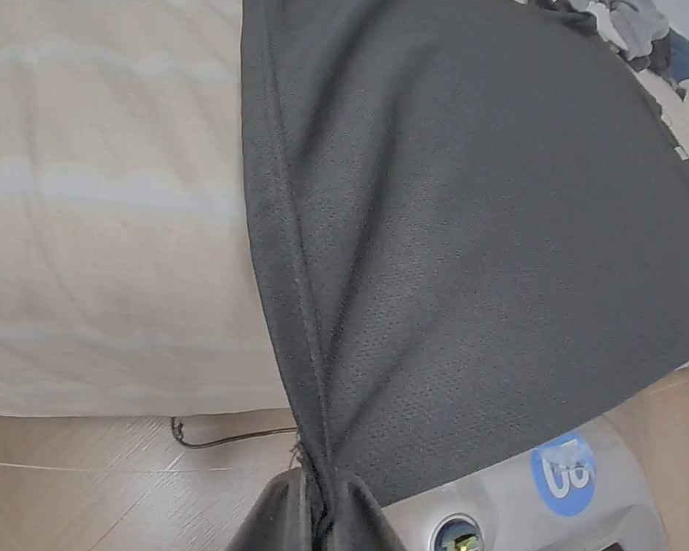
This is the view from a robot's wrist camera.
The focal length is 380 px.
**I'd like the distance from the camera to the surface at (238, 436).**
48.7 cm

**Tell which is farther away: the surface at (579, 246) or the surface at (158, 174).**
The surface at (579, 246)

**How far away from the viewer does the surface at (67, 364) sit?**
16.8 cm

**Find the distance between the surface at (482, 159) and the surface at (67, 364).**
24.9 cm

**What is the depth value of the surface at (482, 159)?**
20.0 cm

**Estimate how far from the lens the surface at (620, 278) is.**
21.5 cm

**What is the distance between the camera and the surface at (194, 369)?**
18.7 cm

